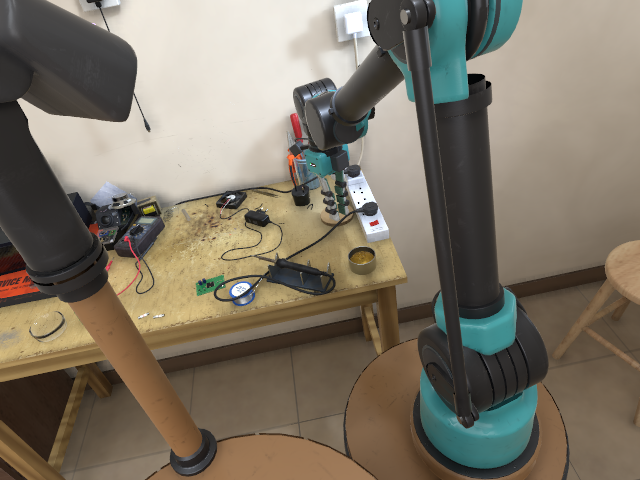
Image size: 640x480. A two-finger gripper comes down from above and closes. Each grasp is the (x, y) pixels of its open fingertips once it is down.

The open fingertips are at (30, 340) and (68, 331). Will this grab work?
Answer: Yes

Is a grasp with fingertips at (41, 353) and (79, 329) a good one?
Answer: No

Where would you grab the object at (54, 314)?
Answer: [[33, 344], [70, 319]]

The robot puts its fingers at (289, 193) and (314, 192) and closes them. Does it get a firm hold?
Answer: Yes

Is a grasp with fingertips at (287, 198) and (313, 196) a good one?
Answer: Yes

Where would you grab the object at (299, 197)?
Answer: [[288, 198], [313, 192]]

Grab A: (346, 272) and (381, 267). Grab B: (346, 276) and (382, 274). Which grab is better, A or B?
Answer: A

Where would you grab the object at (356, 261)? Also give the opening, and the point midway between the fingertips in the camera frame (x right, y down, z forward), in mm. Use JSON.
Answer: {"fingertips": [[345, 266], [381, 261]], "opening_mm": 82, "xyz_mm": [101, 55, 1080]}

